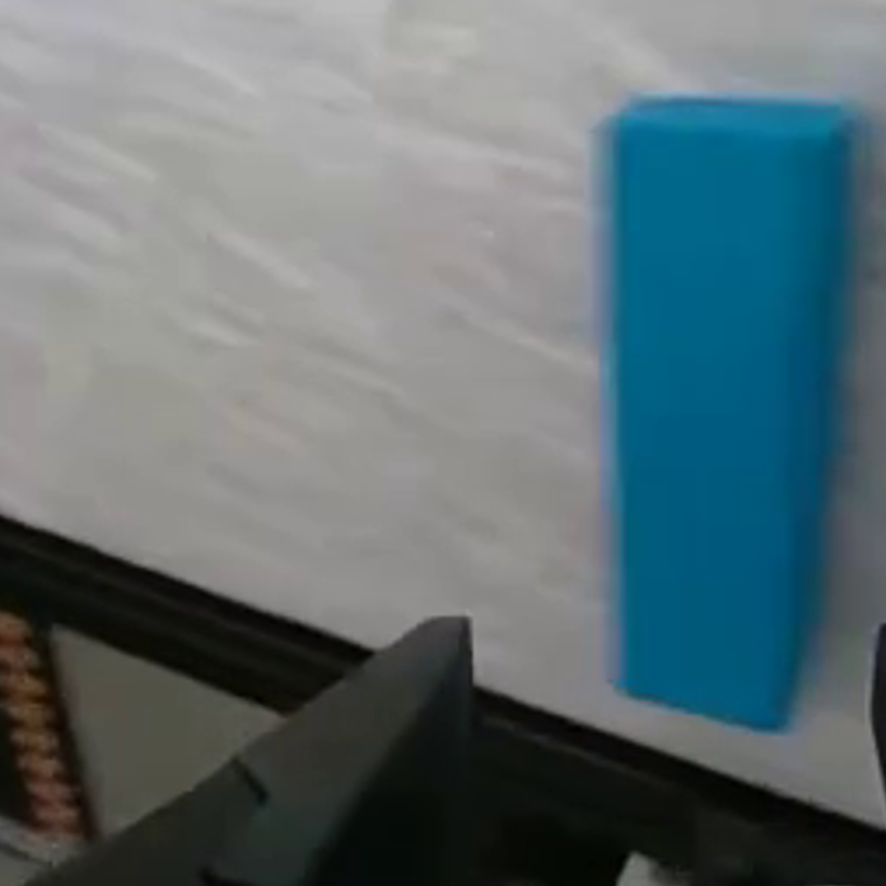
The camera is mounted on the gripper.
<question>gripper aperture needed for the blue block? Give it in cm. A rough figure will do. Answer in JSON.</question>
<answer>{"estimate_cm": 3}</answer>
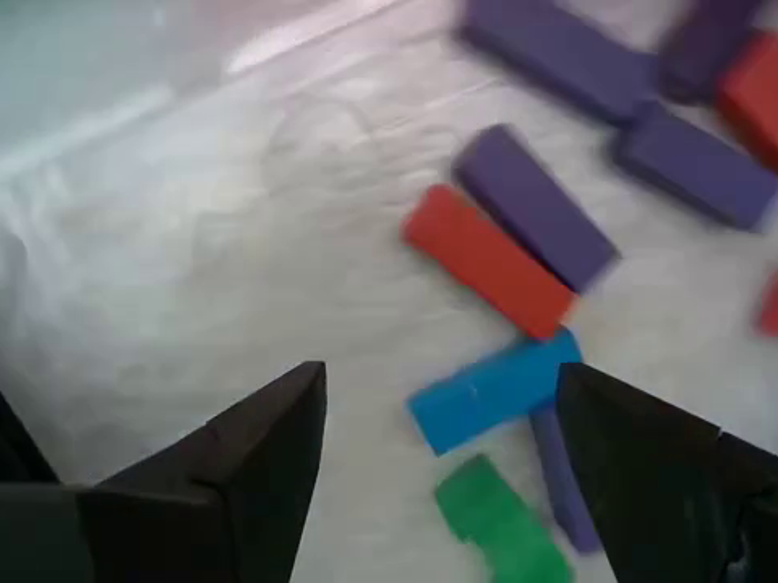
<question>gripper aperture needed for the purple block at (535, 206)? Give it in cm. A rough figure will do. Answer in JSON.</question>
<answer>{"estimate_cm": 3}</answer>
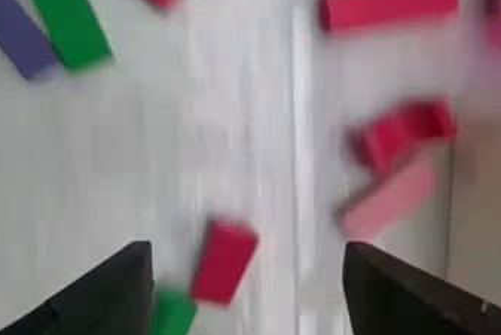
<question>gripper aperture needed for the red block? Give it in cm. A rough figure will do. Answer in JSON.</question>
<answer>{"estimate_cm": 3}</answer>
